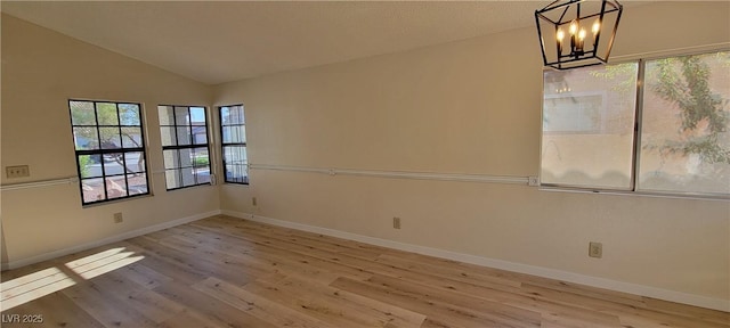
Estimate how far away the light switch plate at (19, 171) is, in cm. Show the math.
Endpoints: (5, 172), (29, 170)
Physical size ≈ 26.4 cm
Size in the image = √((29 − 5)² + (172 − 170)²) = 24 px
Focal length ≈ 320 px
Depth = focal length × physical size / size in the image = 320 × 26.4 / 24 = 352.0 cm
